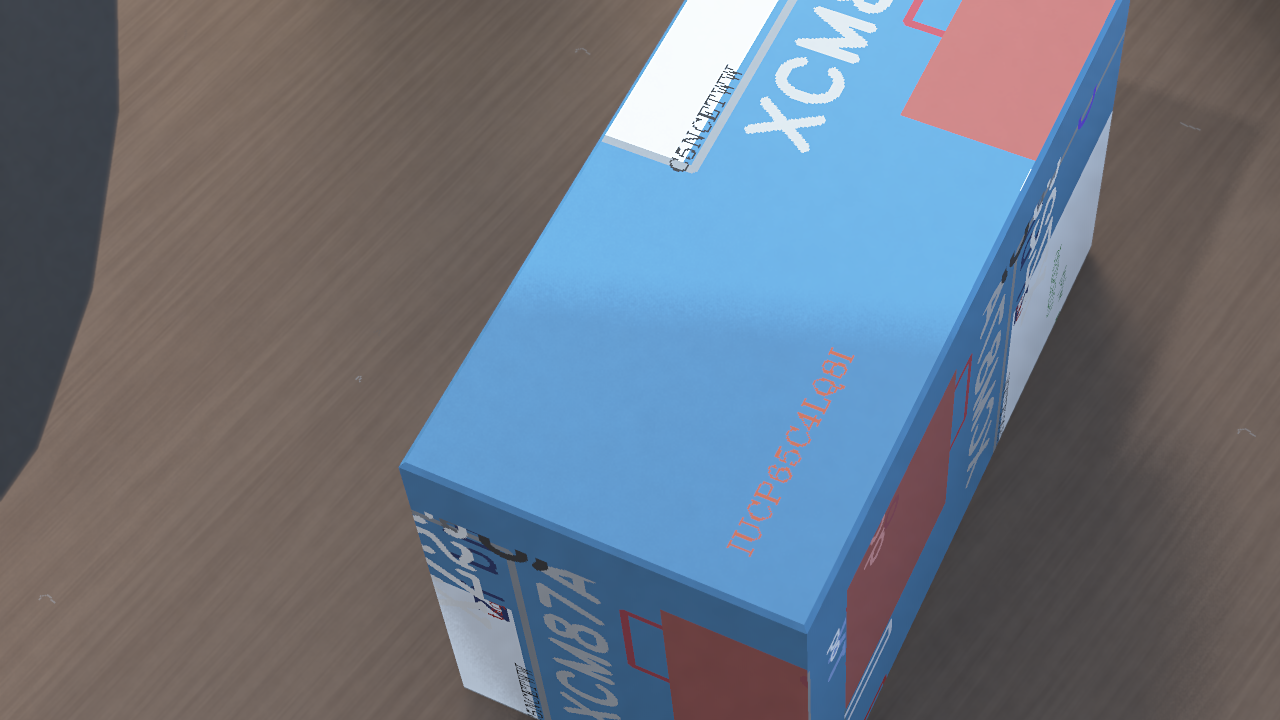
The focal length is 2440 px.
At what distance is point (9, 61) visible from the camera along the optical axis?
17.7 cm

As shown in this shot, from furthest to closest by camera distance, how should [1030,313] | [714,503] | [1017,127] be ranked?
[1030,313] → [1017,127] → [714,503]

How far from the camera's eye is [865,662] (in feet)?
1.27

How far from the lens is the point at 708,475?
34.8 cm

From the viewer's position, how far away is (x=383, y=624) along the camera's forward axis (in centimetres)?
42.5

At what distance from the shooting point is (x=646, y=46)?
49.1cm

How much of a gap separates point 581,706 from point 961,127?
0.11m

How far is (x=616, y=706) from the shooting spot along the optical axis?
1.282 ft

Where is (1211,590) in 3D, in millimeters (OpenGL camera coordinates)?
(98, -40, -419)

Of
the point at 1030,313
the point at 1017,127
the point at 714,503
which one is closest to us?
the point at 714,503

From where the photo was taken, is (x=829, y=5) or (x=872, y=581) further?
(x=829, y=5)

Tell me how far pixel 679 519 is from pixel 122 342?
0.16m

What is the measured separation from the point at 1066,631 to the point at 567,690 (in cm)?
8.7

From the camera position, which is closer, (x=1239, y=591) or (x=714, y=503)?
(x=714, y=503)

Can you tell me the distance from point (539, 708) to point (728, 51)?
4.46 inches

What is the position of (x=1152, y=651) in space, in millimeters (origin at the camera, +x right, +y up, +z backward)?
(87, -49, -413)

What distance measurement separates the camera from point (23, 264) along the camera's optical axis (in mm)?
183

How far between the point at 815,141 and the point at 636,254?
0.03 m

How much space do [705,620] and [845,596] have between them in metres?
0.02

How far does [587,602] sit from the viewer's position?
1.186 feet

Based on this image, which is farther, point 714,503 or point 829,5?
point 829,5

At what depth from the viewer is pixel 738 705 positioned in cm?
36.7

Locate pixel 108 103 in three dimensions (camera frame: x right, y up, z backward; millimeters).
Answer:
(-43, 21, -197)
